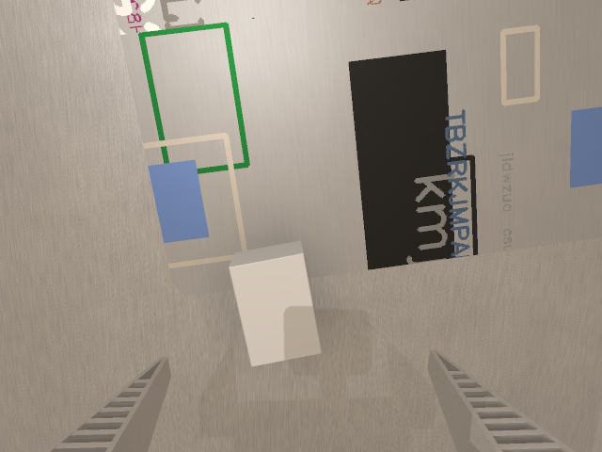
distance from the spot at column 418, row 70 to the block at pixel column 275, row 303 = 17.5 cm
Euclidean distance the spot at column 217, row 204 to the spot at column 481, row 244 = 18.7 cm
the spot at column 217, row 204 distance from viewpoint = 25.6 cm
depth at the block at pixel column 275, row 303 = 23.6 cm
